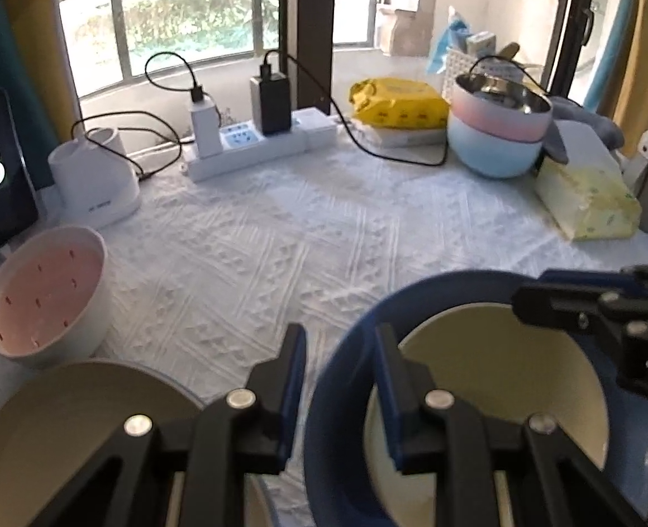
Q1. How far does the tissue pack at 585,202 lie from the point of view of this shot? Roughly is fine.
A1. 10 inches

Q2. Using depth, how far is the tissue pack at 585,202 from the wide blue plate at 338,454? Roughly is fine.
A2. 13 inches

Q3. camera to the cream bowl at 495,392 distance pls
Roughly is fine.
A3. 6 inches

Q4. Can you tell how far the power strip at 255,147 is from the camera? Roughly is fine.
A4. 14 inches

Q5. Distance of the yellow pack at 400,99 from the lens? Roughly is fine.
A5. 15 inches

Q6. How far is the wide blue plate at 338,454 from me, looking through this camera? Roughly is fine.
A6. 4 inches

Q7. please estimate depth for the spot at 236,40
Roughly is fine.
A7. 63 inches

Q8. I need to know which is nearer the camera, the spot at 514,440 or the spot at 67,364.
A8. The spot at 514,440

